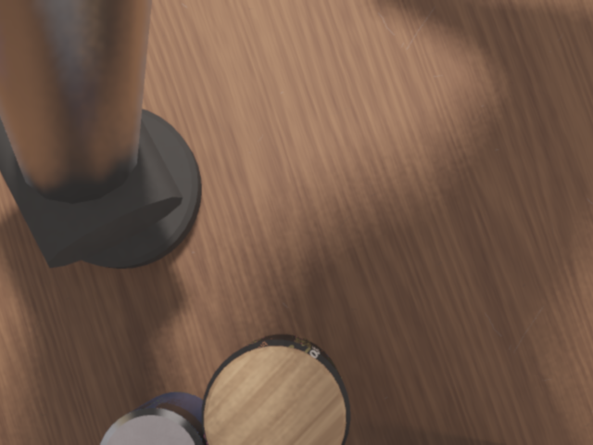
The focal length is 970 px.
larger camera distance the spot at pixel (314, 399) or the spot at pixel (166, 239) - the spot at pixel (166, 239)
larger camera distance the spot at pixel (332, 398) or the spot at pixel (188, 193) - the spot at pixel (188, 193)
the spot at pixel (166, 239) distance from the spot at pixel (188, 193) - 4 cm
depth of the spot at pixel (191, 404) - 65 cm
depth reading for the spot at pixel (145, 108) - 72 cm
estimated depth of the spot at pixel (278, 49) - 73 cm
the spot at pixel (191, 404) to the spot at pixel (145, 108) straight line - 22 cm
